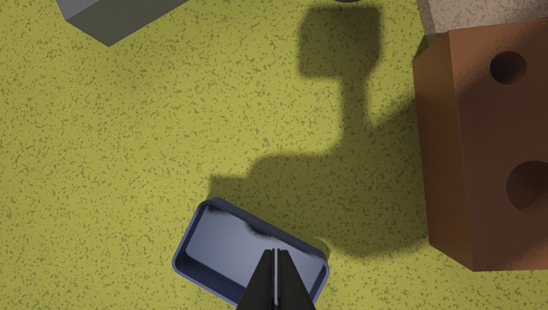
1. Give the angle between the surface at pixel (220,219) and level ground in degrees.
0
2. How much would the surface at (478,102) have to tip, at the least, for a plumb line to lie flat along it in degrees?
90
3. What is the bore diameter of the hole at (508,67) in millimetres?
15
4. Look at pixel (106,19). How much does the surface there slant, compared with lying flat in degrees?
90
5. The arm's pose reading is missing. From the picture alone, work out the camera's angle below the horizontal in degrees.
84
